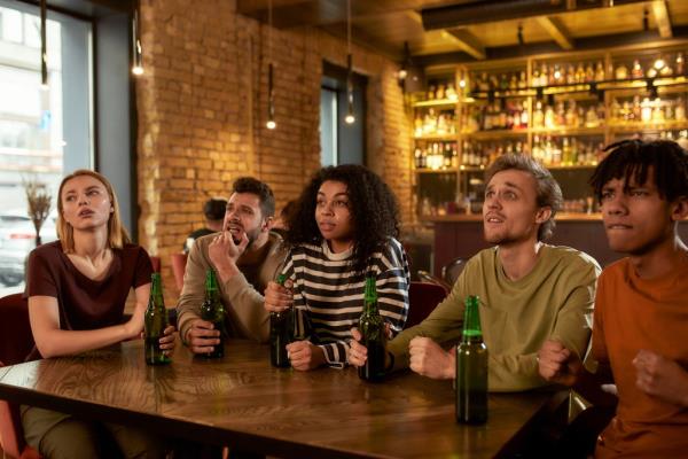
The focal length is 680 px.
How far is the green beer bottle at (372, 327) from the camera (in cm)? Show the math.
Opposite edges: (373, 274), (371, 381)
True span ≈ 26.4 cm
Apparent span = √((373 - 371)² + (381 - 274)²) = 107 px
Distance from the camera = focal length × true span / apparent span = 680 × 26.4 / 107 = 167.8 cm
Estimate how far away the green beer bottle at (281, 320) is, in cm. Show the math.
Opposite edges: (281, 274), (281, 367)
True span ≈ 25.8 cm
Apparent span = 367 - 274 = 93 px
Distance from the camera = focal length × true span / apparent span = 680 × 25.8 / 93 = 188.6 cm
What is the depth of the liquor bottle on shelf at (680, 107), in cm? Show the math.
Opposite edges: (681, 96), (681, 121)
True span ≈ 25.6 cm
Apparent span = 121 - 96 = 25 px
Distance from the camera = focal length × true span / apparent span = 680 × 25.6 / 25 = 696.3 cm
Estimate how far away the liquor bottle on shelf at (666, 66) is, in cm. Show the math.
Opposite edges: (665, 57), (665, 76)
True span ≈ 20.2 cm
Apparent span = 76 - 57 = 19 px
Distance from the camera = focal length × true span / apparent span = 680 × 20.2 / 19 = 722.9 cm
